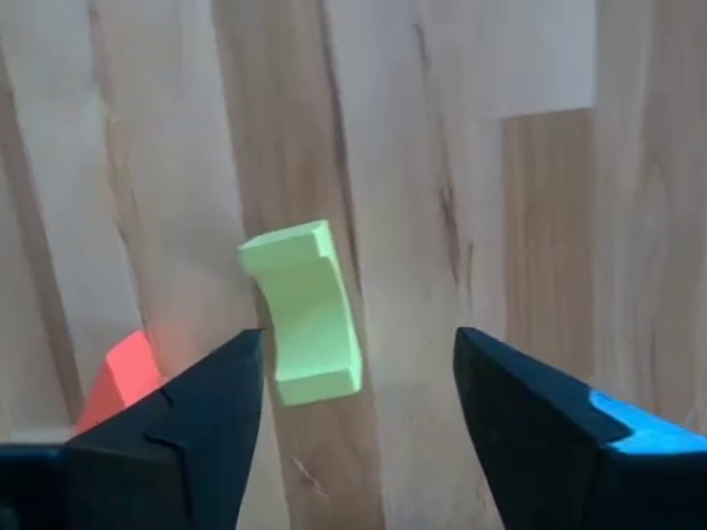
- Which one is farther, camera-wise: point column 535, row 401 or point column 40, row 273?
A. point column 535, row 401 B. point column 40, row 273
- B
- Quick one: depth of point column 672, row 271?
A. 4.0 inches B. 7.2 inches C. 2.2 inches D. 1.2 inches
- B
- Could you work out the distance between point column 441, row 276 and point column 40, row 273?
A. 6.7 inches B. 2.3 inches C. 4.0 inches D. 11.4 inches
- A
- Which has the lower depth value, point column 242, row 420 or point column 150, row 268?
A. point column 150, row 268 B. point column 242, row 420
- B
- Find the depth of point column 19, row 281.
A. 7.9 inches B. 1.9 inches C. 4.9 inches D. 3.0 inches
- A
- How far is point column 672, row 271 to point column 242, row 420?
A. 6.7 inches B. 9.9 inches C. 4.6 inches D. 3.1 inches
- A
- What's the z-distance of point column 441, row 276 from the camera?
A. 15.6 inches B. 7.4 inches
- B
